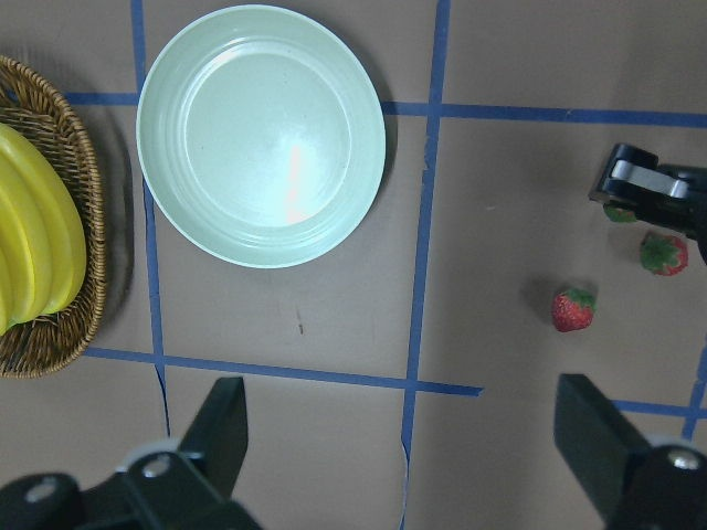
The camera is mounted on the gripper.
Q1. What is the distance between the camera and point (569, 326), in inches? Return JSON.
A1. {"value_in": 15.8}

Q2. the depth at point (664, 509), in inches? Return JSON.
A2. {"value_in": 3.2}

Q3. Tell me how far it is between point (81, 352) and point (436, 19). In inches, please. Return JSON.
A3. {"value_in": 17.1}

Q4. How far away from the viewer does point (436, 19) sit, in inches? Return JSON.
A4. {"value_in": 14.9}

